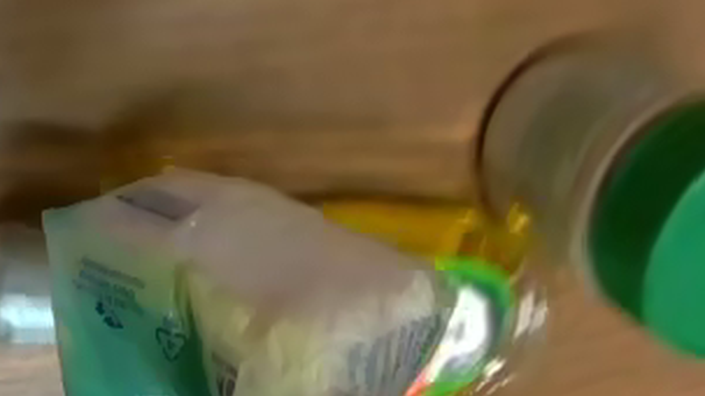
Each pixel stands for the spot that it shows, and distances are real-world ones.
Operator: What distance is there between the point at (180, 150) and the point at (473, 80)?
Robot: 9.5 cm.
Operator: camera to the point at (613, 89) distance pls
Robot: 21.1 cm.
Operator: Please compute the straight-line distance between the point at (510, 278) and the small pouch at (161, 334).
Robot: 15.6 cm.
Operator: The point at (613, 89) from the point at (184, 378), distance?
Robot: 15.6 cm.
Operator: Depth estimate for the small pouch at (161, 334), please.
Robot: 9.9 cm.
Operator: How much distance separates the camera from the point at (180, 150)?
Robot: 21.5 cm.
Operator: depth check: the point at (184, 378) beyond the point at (510, 278)? True or false?
Robot: False.
Operator: Looking at this photo, is the point at (322, 378) or the point at (473, 80) farther from where the picture was taken?
Robot: The point at (473, 80).
